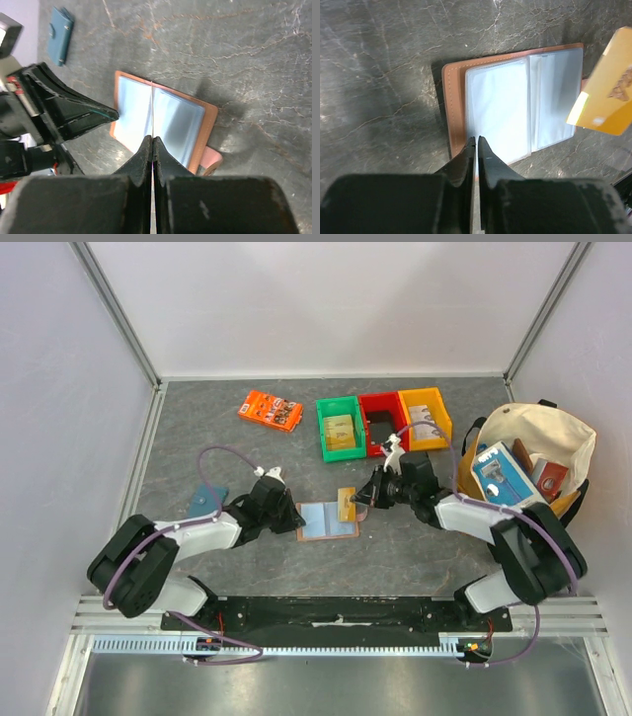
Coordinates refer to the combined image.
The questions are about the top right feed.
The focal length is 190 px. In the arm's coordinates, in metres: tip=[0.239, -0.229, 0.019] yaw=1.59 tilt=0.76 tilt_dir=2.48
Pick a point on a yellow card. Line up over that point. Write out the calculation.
Yellow card: pixel (607, 104)
Spot straight below the gripper: (468, 137)
Error right in the picture ≈ 0.110 m
Error up in the picture ≈ 0.025 m
Picture right, in the arm's axes = (cos(yaw), sin(yaw)) = (cos(1.59), sin(1.59)) = (-0.019, 1.000)
Picture up, in the arm's axes = (-sin(yaw), cos(yaw)) = (-1.000, -0.019)
Move = error right × picture right + error up × picture up = 0.110 × (-0.019, 1.000) + 0.025 × (-1.000, -0.019) = (-0.027, 0.110) m
New position = tip + move = (0.239, -0.229) + (-0.027, 0.110) = (0.212, -0.119) m
Length of the move = √((-0.027)² + 0.110²) = 0.113 m
Lined up before moving (within 0.02 m)? 0.113 ≥ 0.02, so no
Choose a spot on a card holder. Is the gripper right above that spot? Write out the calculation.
Card holder: pixel (509, 104)
Spot straight below the gripper: (468, 137)
Error right in the picture ≈ 0.035 m
Error up in the picture ≈ 0.026 m
Picture right, in the arm's axes = (cos(yaw), sin(yaw)) = (cos(1.59), sin(1.59)) = (-0.019, 1.000)
Picture up, in the arm's axes = (-sin(yaw), cos(yaw)) = (-1.000, -0.019)
Move = error right × picture right + error up × picture up = 0.035 × (-0.019, 1.000) + 0.026 × (-1.000, -0.019) = (-0.027, 0.035) m
New position = tip + move = (0.239, -0.229) + (-0.027, 0.035) = (0.212, -0.194) m
Length of the move = √((-0.027)² + 0.035²) = 0.044 m
Lined up (within 0.02 m)? 0.044 ≥ 0.02, so no
